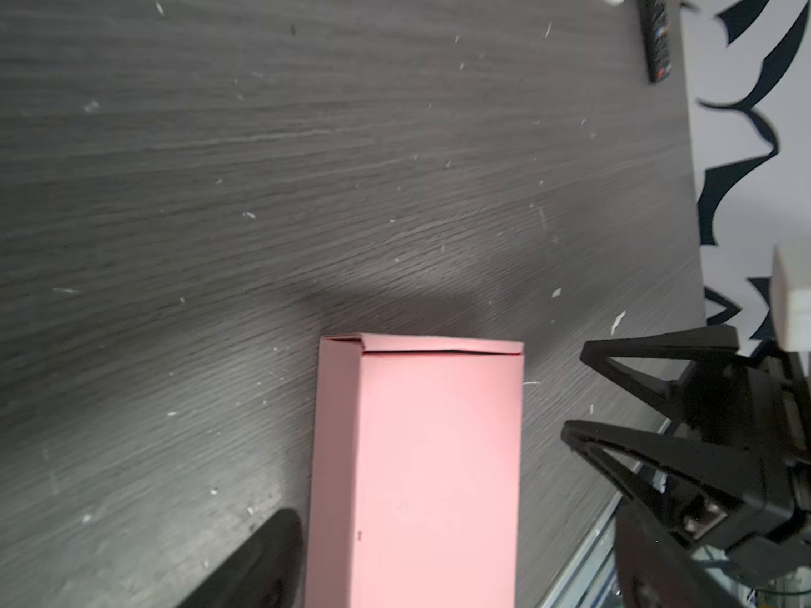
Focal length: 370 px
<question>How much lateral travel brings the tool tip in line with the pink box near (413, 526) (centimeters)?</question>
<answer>1.6 centimeters to the left, roughly.</answer>
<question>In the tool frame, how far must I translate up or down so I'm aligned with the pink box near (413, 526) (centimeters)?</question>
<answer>The gripper should go 5.5 centimeters down.</answer>
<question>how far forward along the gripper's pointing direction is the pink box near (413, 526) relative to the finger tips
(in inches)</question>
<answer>1.6 inches from the fingertips.</answer>
